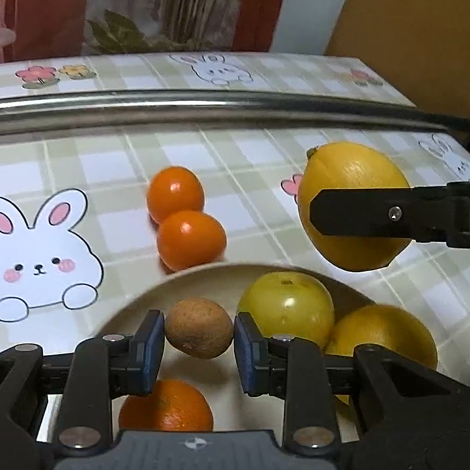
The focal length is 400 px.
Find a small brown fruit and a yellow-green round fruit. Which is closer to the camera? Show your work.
Small brown fruit: at (199, 327), depth ≈ 13.4 cm
Yellow-green round fruit: at (287, 308), depth ≈ 15.6 cm
Comparison: 13.4 < 15.6
Closer to the camera: small brown fruit
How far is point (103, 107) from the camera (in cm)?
28.0
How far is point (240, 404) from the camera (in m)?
0.167
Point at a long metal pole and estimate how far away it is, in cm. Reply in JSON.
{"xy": [125, 108], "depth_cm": 28.7}
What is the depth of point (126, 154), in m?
0.278
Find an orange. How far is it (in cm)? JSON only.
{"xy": [167, 406], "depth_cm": 13.4}
